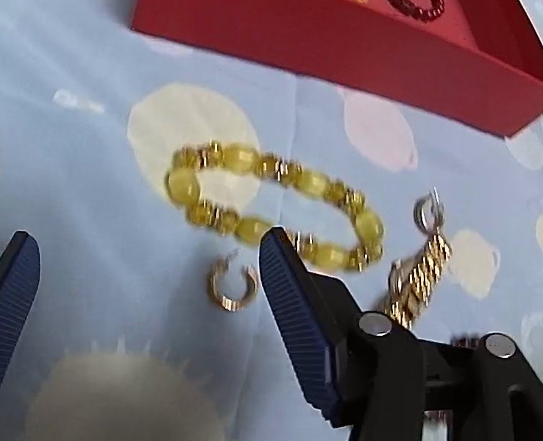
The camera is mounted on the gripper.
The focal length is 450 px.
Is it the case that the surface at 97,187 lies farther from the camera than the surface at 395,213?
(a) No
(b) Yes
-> (a) No
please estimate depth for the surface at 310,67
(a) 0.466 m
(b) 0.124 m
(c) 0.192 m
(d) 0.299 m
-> (c) 0.192 m
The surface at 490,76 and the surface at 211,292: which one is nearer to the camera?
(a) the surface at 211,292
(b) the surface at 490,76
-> (a) the surface at 211,292
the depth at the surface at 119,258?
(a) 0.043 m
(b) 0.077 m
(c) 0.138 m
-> (c) 0.138 m
